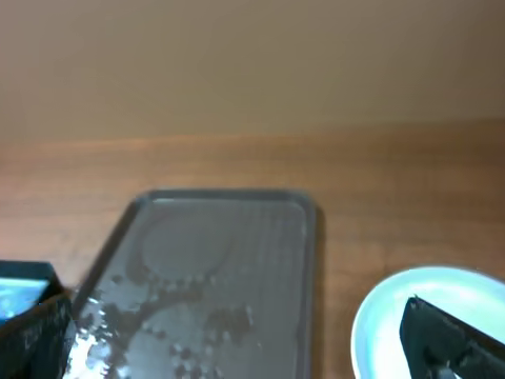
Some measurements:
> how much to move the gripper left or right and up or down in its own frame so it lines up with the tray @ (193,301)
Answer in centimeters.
Left 5.6 cm, then down 22.4 cm.
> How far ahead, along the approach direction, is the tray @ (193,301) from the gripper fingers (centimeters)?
24.6 cm.
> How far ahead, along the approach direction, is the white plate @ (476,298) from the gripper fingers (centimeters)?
19.7 cm.
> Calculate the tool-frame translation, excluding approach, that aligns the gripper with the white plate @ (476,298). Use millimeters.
Right 242 mm, then down 174 mm.
